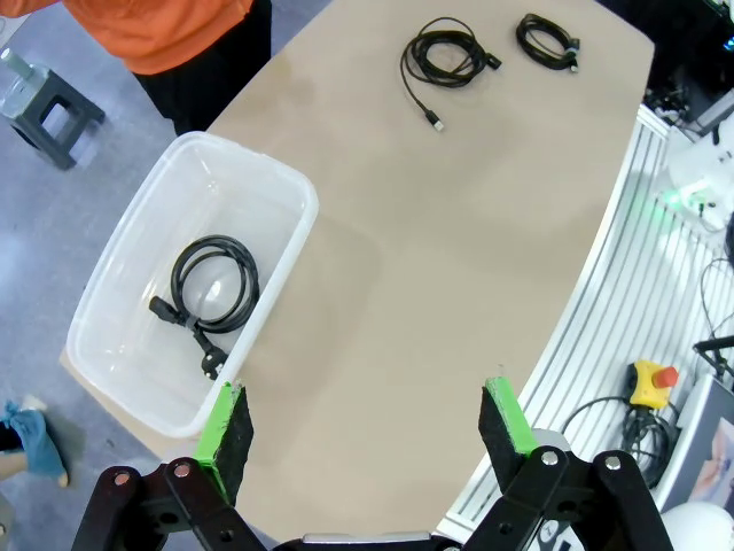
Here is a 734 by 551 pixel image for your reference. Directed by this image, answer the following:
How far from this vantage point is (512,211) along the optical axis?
577 millimetres

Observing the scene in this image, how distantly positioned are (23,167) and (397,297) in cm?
215.1

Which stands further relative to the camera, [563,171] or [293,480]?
[563,171]

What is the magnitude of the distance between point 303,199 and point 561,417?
0.572m

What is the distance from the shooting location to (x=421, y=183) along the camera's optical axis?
583 mm

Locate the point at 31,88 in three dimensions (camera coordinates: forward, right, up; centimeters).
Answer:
(116.9, -137.0, 79.8)

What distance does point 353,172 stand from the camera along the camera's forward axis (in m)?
0.583

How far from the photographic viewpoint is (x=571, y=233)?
0.573 metres

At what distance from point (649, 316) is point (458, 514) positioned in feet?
1.757

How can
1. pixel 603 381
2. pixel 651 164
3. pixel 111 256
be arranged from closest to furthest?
1. pixel 111 256
2. pixel 603 381
3. pixel 651 164

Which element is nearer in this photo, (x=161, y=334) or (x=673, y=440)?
(x=161, y=334)

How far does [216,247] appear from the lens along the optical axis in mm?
527

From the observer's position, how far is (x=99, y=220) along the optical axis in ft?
4.923

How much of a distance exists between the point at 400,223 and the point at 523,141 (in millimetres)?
248

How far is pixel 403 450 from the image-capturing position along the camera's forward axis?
51.0 cm

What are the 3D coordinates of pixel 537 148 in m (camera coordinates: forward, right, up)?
(0.600, 0.273, 0.214)

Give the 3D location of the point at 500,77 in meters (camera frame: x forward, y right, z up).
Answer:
(0.627, 0.231, 0.351)

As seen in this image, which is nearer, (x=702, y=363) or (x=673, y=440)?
(x=673, y=440)

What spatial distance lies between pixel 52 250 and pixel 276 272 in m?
1.663

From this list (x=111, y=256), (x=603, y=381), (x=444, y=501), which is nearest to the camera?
(x=111, y=256)

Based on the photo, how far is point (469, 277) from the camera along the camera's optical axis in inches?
21.91

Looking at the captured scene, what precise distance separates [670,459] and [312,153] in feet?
2.849

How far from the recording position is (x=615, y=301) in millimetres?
706
